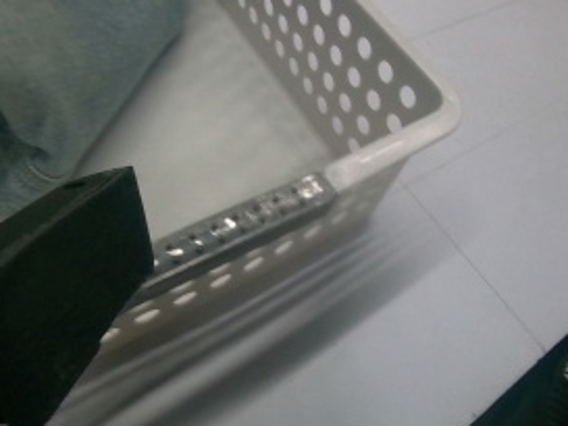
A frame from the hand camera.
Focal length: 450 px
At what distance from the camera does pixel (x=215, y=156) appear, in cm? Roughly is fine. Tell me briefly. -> The range from the camera to pixel (x=215, y=156) is 24 cm.
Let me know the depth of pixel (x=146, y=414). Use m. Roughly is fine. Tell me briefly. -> From the lens, pixel (x=146, y=414) is about 0.18 m away.
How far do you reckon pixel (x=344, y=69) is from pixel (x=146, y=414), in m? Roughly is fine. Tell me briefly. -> distance from pixel (x=344, y=69) to pixel (x=146, y=414) is roughly 0.17 m
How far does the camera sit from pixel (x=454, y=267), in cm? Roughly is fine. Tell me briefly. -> The distance from the camera to pixel (x=454, y=267) is 22 cm.
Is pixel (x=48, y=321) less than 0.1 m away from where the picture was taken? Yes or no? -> Yes.
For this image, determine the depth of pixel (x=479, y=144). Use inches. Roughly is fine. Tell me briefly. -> The range from the camera to pixel (x=479, y=144) is 10 in.
